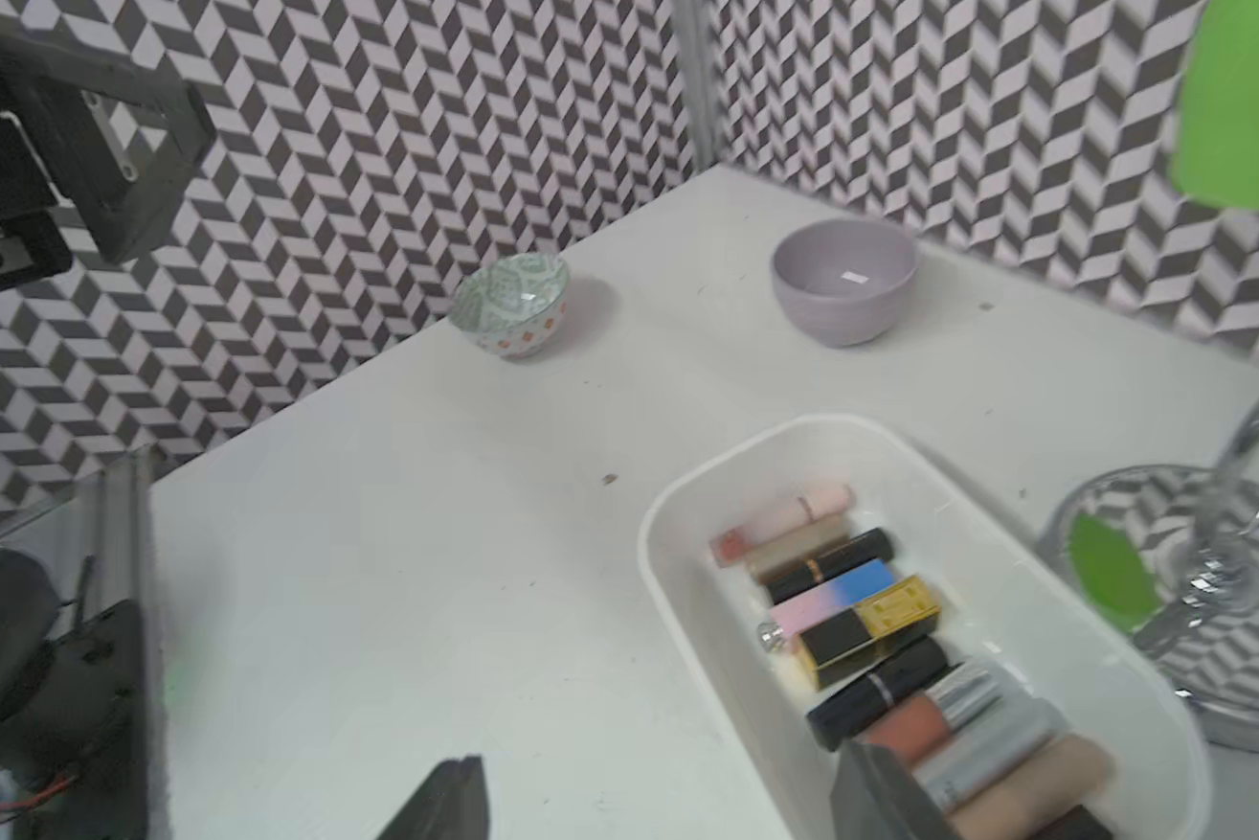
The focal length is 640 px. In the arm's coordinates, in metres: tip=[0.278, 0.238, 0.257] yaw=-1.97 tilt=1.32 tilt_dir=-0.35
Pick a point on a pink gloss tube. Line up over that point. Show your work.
Pink gloss tube: pixel (826, 500)
Going straight down, the gripper lands: below the image
Offset right in the image ≈ 0.083 m
Offset up in the image ≈ 0.229 m
Image right, in the arm's axes = (cos(yaw), sin(yaw)) = (cos(-1.97), sin(-1.97)) = (-0.389, -0.921)
Image up, in the arm's axes = (-sin(yaw), cos(yaw)) = (0.921, -0.389)
Move = offset right × image right + offset up × image up = 0.083 × (-0.389, -0.921) + 0.229 × (0.921, -0.389) = (0.179, -0.166) m
Goal = tip + move = (0.278, 0.238) + (0.179, -0.166) = (0.457, 0.072) m
Length of the move = √(0.179² + (-0.166)²) = 0.244 m
Lined up before the move (within 0.02 m)? 0.244 ≥ 0.02, so no
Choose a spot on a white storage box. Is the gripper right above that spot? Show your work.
White storage box: pixel (1018, 620)
Going straight down, the gripper lands: below the image
Offset right in the image ≈ 0.148 m
Offset up in the image ≈ 0.132 m
Image right, in the arm's axes = (cos(yaw), sin(yaw)) = (cos(-1.97), sin(-1.97)) = (-0.389, -0.921)
Image up, in the arm's axes = (-sin(yaw), cos(yaw)) = (0.921, -0.389)
Move = offset right × image right + offset up × image up = 0.148 × (-0.389, -0.921) + 0.132 × (0.921, -0.389) = (0.064, -0.188) m
Goal = tip + move = (0.278, 0.238) + (0.064, -0.188) = (0.342, 0.050) m
Length of the move = √(0.064² + (-0.188)²) = 0.199 m
Lined up (within 0.02 m)? 0.199 ≥ 0.02, so no
